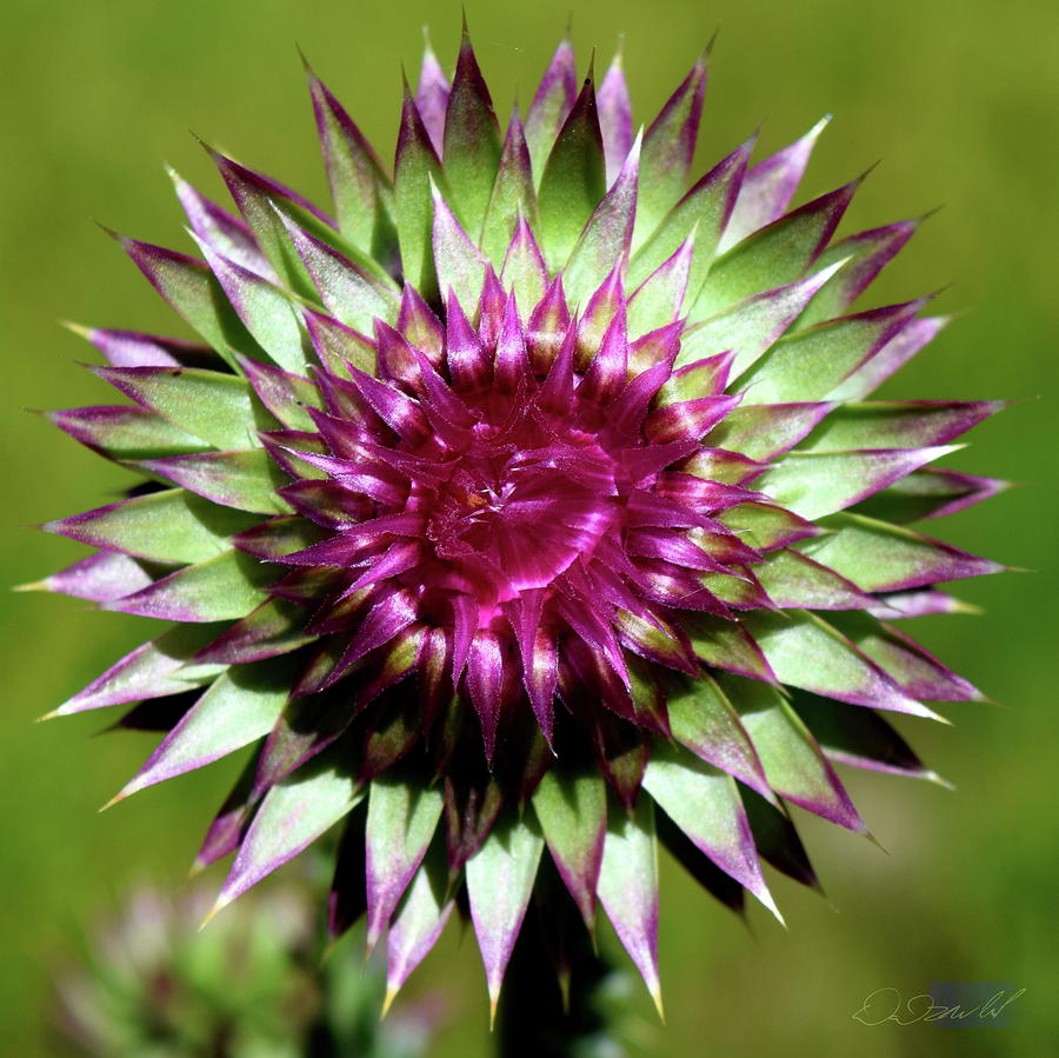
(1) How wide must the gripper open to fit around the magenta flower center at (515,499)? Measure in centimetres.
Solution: I'd say 1.0 centimetres.
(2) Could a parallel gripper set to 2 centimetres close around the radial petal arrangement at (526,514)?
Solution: no
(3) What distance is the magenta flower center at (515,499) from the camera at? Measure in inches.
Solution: The depth is 3.7 inches.
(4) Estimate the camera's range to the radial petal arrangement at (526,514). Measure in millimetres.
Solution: Approximately 92 millimetres.
